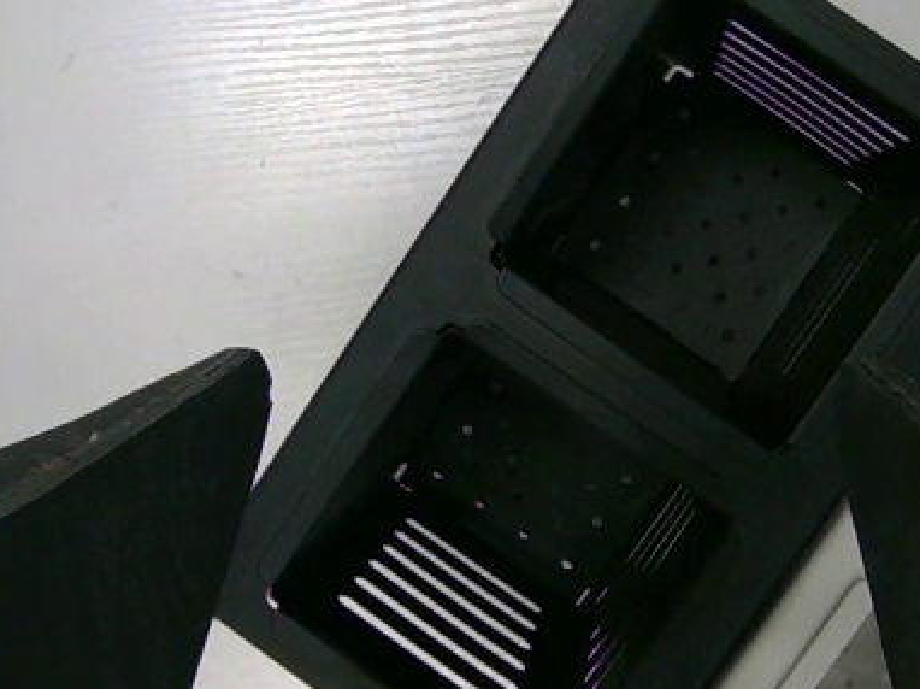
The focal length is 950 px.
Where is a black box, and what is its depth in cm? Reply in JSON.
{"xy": [555, 480], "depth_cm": 30.8}
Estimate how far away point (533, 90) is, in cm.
20.2
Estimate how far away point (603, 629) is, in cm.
25.4
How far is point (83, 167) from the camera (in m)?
0.341
